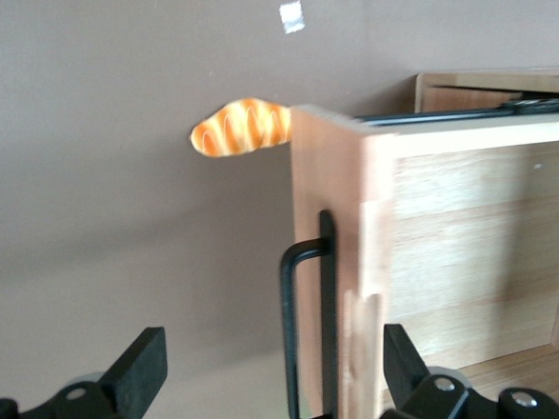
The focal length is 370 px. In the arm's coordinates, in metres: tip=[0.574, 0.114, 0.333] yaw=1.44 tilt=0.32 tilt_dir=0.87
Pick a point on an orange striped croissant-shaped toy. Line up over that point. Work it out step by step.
Orange striped croissant-shaped toy: pixel (249, 124)
Where the gripper would land: (218, 154)
Offset right in the picture ≈ 0.036 m
Offset up in the picture ≈ 0.041 m
Picture right, in the arm's axes = (cos(yaw), sin(yaw)) = (cos(1.44), sin(1.44)) = (0.130, 0.991)
Picture up, in the arm's axes = (-sin(yaw), cos(yaw)) = (-0.991, 0.130)
Move = offset right * picture right + offset up * picture up = 0.036 * (0.130, 0.991) + 0.041 * (-0.991, 0.130) = (-0.036, 0.041) m
Goal = tip + move = (0.574, 0.114) + (-0.036, 0.041) = (0.538, 0.155) m
Distance to move = sqrt((-0.036)^2 + 0.041^2) = 0.055 m
Lined up to begin with (within 0.02 m)? 0.055 >= 0.02, so no
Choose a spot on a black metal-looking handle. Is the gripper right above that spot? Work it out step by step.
Black metal-looking handle: pixel (321, 248)
Where the gripper would land: (218, 154)
Offset right in the picture ≈ 0.044 m
Offset up in the picture ≈ -0.004 m
Picture right, in the arm's axes = (cos(yaw), sin(yaw)) = (cos(1.44), sin(1.44)) = (0.130, 0.991)
Picture up, in the arm's axes = (-sin(yaw), cos(yaw)) = (-0.991, 0.130)
Move = offset right * picture right + offset up * picture up = 0.044 * (0.130, 0.991) + (-0.004) * (-0.991, 0.130) = (0.010, 0.043) m
Goal = tip + move = (0.574, 0.114) + (0.010, 0.043) = (0.584, 0.157) m
Distance to move = sqrt(0.010^2 + 0.043^2) = 0.044 m
Lined up (within 0.02 m)? 0.044 >= 0.02, so no
